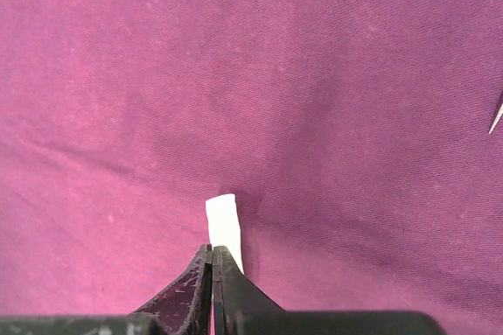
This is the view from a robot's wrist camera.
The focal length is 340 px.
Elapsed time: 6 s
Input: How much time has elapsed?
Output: 6 seconds
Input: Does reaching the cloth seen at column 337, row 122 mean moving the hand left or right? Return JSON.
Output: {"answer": "right"}
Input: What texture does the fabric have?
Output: It has a fine woven texture with thin ridges and a few soft creases.
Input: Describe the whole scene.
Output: A pinkish-purple cloth with soft wrinkles fills the view. The dark jaws of a gripper reach in from the bottom edge, meeting at a narrow white object. The pale pointed tip of something else shows at the right edge.
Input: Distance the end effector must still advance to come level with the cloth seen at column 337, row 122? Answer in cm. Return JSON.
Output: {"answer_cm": 2.9}
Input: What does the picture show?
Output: A dark gripper is over a thin white object lying on pinkish-purple fabric.
